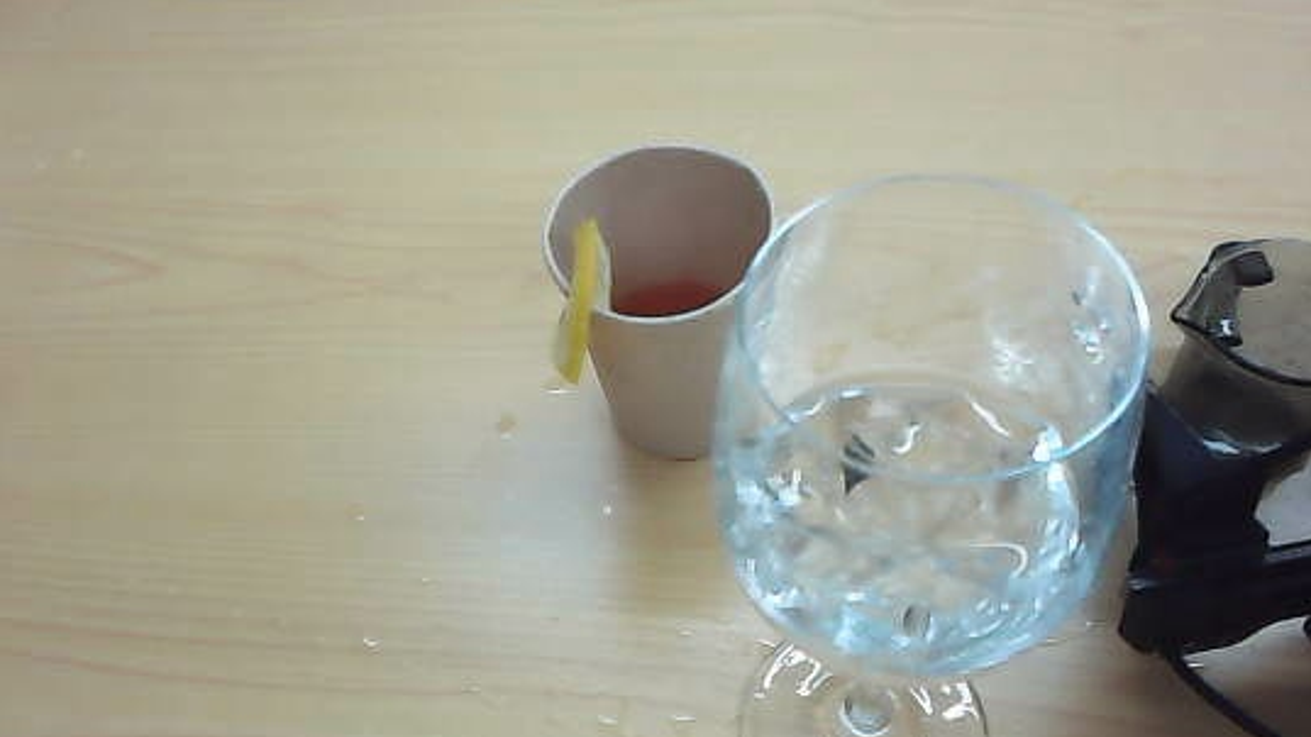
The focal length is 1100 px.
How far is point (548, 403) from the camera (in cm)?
42.7
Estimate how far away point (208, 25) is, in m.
0.590
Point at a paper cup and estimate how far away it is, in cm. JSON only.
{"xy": [667, 323], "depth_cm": 32.4}
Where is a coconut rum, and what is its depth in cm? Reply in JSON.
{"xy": [911, 528], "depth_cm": 19.9}
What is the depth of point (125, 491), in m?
0.425
